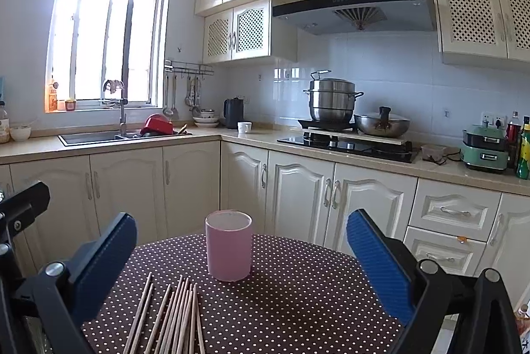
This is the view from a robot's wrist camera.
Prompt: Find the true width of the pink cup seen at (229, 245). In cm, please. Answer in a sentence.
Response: A gripper closing on the pink cup seen at (229, 245) needs an opening of about 7.8 cm.

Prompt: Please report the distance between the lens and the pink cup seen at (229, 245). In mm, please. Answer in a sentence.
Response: Relative to the camera, the pink cup seen at (229, 245) sits at a depth of 408 mm.

